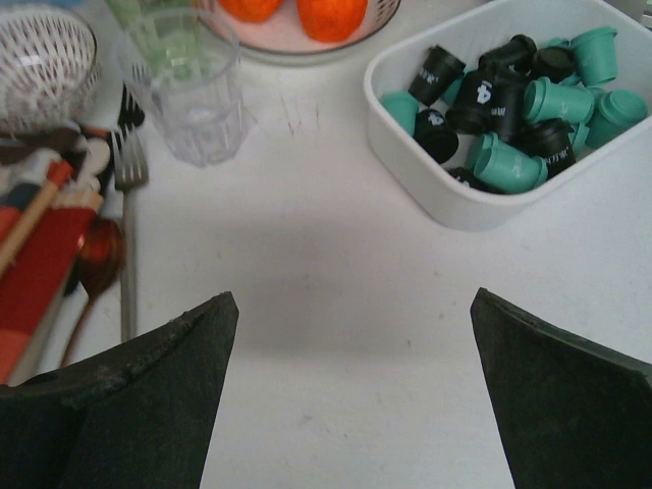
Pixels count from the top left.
Prompt: Less than 100 mm from the camera: is that where the capsules @ column 510, row 103 is?
A) Yes
B) No
Response: B) No

Prompt: I want to know how far the basket @ column 448, row 209 is from the spot at column 347, row 458.
A) 100 mm
B) 176 mm
Response: B) 176 mm

Prompt: Estimate how far from the lens the basket @ column 448, row 209 is.
A) 607 mm
B) 282 mm
Response: B) 282 mm

Prompt: how far away is the spot at column 287, row 239 from the camera in this shot
A) 135 mm
B) 90 mm
C) 303 mm
D) 202 mm
Response: C) 303 mm

Prompt: Tell me the distance from the viewpoint to the spot at column 347, row 458.
A) 381 mm
B) 239 mm
Response: B) 239 mm

Prompt: The spot at column 557, row 441 is how far from the camera?
A) 275 mm
B) 155 mm
C) 88 mm
Response: C) 88 mm

Prompt: Less than 200 mm between the lens and the spot at column 439, row 211?
A) Yes
B) No
Response: B) No

